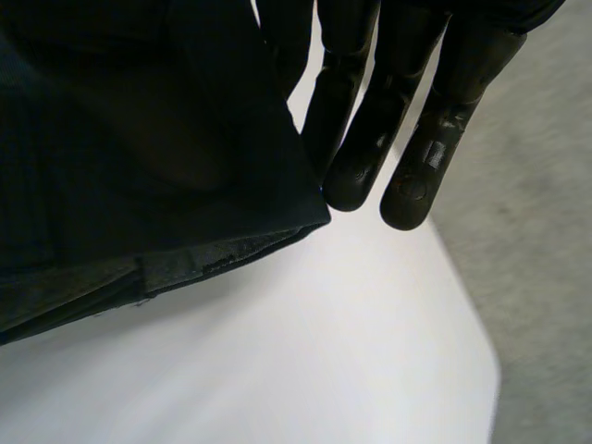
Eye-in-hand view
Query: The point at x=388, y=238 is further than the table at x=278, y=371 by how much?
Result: Approximately 20 cm
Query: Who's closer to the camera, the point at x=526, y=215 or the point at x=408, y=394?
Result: The point at x=408, y=394
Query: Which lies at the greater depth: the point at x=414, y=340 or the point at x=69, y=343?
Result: The point at x=414, y=340
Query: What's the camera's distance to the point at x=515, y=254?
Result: Approximately 55 cm
